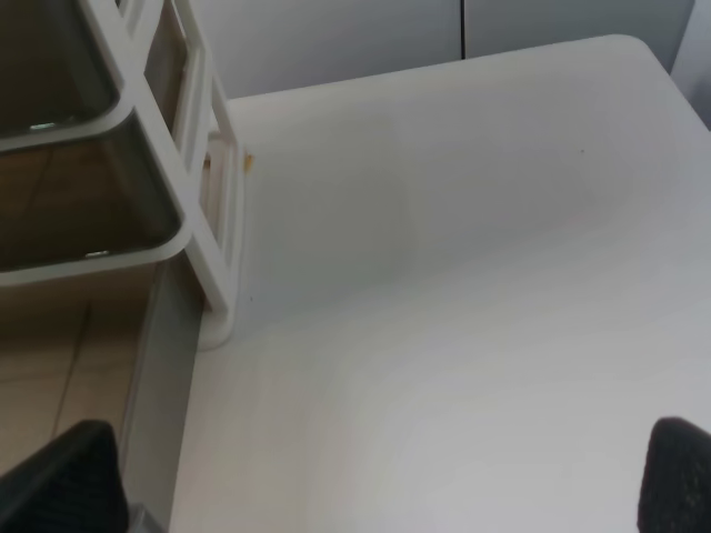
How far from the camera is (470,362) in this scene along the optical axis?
1.352 ft

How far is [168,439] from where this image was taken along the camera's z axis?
0.362 meters

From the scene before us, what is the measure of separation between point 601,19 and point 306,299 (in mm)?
453

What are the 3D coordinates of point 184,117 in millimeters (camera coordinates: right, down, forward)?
(-106, -93, 418)

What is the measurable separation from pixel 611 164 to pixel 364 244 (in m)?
0.196

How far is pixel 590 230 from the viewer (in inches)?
18.52

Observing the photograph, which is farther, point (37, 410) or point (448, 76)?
point (448, 76)

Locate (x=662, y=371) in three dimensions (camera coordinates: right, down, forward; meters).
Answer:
(0.175, 0.060, 0.393)

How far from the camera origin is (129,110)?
318mm

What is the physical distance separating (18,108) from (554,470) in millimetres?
316

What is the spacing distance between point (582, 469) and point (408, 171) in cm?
25.8

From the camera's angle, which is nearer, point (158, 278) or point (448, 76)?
point (158, 278)

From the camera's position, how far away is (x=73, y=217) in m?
0.357

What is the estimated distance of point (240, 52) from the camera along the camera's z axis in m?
0.700

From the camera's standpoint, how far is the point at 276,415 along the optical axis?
0.402m

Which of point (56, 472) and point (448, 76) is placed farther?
point (448, 76)

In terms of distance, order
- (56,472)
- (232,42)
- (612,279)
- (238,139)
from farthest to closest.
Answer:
1. (232,42)
2. (238,139)
3. (612,279)
4. (56,472)

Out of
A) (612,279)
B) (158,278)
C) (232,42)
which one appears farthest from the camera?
(232,42)

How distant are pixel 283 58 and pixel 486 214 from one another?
0.328 meters

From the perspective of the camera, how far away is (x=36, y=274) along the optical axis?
368 mm

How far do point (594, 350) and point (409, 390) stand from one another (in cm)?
11.4

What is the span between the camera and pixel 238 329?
44.5 centimetres

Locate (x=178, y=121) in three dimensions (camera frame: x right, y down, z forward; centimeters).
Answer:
(-11.0, -8.9, 41.7)
